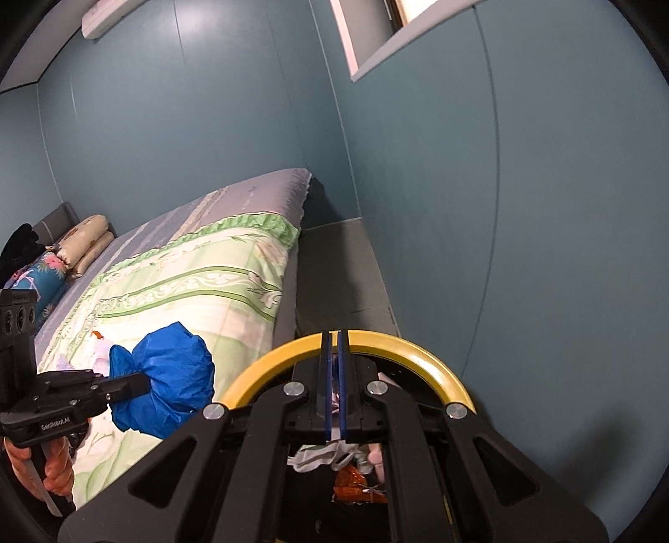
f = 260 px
How far is point [162, 239] from me, looking through this camera? Give it in mm.
about 1077 millimeters

How far is point [414, 260] from me, looking through this camera? Give it in mm.
about 512 millimeters

How far is point [372, 173] from me, looking through this camera? Give it in mm.
about 815 millimeters

How far is point [512, 102] from me, looking through this camera? Give it in mm.
about 105 millimeters

How far is point [216, 245] from me, looking through this camera? Give it in mm.
about 635 millimeters

